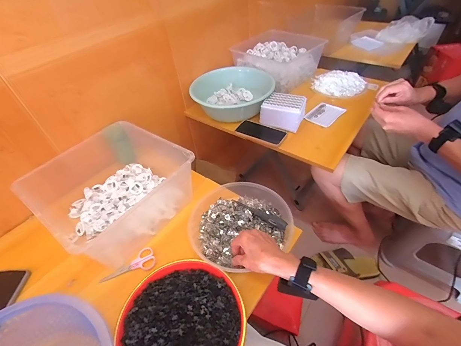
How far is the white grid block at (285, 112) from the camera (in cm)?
81.4
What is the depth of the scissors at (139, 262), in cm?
52.0
